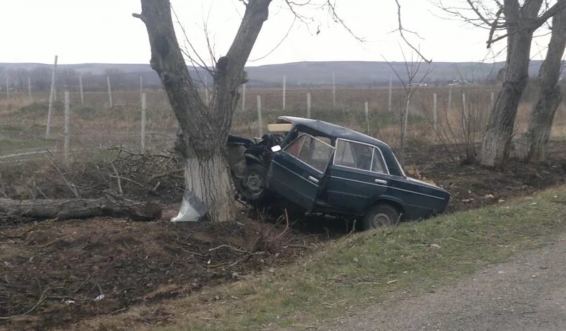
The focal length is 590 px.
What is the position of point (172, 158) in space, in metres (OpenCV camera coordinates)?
(-2.33, -0.14, 12.52)

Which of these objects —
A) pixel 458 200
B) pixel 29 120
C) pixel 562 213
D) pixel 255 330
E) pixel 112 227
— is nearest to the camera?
pixel 255 330

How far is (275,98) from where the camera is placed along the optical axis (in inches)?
1579

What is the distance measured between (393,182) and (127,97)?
87.6 feet

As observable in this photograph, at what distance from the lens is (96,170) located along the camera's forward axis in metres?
12.1

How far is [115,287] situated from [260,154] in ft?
14.3

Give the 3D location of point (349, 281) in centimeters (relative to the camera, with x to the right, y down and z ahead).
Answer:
(75, 130, 662)

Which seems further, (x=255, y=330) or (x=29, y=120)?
(x=29, y=120)

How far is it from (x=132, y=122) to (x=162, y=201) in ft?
31.1

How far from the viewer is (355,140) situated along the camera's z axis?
32.5 ft

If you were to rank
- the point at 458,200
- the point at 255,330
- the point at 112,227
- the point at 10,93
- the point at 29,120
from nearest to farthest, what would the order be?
the point at 255,330 < the point at 112,227 < the point at 458,200 < the point at 29,120 < the point at 10,93

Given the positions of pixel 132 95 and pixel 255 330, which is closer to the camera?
pixel 255 330

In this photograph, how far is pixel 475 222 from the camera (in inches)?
358

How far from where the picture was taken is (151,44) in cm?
799

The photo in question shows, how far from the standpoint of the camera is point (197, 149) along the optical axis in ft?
27.1

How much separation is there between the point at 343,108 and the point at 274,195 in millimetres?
18256

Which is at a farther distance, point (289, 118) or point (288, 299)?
point (289, 118)

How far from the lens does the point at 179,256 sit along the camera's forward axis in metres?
7.36

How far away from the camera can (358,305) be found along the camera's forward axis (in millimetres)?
5801

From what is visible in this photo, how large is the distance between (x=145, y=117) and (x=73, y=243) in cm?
751

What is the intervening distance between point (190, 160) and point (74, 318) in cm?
316

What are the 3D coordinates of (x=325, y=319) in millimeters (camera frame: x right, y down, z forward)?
(388, 1412, 5414)

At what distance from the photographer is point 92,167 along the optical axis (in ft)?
40.3
